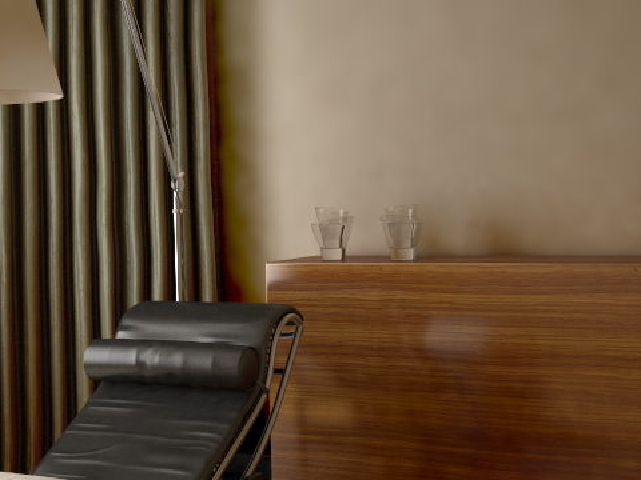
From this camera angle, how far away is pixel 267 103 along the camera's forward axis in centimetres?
467

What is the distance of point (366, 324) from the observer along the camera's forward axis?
4.05 meters

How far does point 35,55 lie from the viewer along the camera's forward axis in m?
2.87

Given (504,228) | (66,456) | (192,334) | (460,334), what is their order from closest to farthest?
(66,456) → (192,334) → (460,334) → (504,228)

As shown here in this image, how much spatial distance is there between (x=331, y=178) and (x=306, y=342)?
0.73m

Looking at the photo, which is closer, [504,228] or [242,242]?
[504,228]

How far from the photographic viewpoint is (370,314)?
404cm

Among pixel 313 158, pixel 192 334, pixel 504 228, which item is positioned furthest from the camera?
pixel 313 158

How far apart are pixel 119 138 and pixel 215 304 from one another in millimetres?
1062

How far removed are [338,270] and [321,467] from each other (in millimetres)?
691

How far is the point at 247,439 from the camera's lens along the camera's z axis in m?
4.78

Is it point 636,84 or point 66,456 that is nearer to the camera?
point 66,456

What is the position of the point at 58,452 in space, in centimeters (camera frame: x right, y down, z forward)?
(-77, 62, 345)

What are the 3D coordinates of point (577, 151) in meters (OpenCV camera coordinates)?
(0.89, -0.31, 4.14)

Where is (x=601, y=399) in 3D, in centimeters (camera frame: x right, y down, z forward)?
(86, 49, 371)

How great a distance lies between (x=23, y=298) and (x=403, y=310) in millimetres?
1459

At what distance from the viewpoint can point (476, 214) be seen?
432 centimetres

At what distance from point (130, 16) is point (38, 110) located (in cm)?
88

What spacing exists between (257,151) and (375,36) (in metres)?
0.67

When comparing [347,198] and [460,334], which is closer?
[460,334]

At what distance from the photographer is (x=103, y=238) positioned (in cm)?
445

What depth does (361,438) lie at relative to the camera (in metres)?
4.08

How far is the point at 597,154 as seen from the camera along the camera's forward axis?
4115mm
